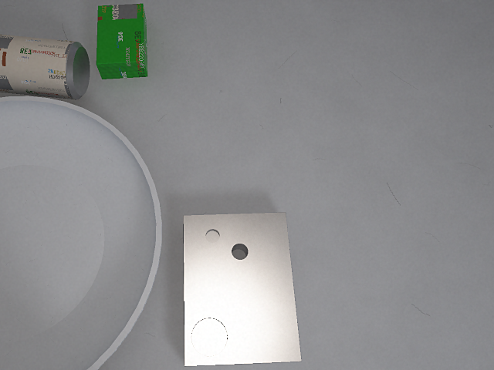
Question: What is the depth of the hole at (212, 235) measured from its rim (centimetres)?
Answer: 0.6

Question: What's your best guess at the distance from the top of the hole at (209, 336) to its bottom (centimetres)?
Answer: 0.9

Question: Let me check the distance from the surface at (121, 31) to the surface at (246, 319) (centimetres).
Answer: 29.6

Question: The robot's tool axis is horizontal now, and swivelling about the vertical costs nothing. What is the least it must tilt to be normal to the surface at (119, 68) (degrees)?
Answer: 0

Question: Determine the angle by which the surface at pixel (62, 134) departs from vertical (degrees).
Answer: 63

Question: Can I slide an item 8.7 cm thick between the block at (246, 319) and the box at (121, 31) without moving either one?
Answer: Yep

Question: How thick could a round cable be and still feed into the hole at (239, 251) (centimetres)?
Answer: 1.3

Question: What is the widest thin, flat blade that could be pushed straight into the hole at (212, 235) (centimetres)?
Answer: 1.2

